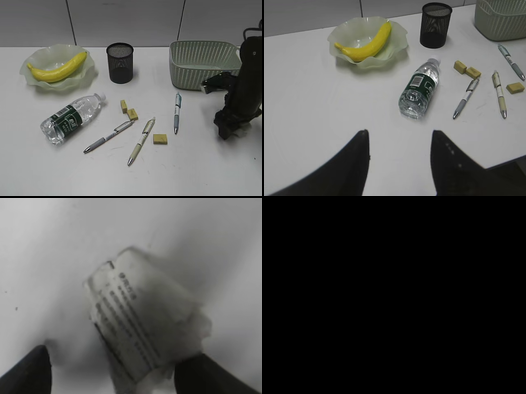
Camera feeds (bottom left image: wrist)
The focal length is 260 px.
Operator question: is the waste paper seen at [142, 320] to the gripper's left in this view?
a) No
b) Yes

a

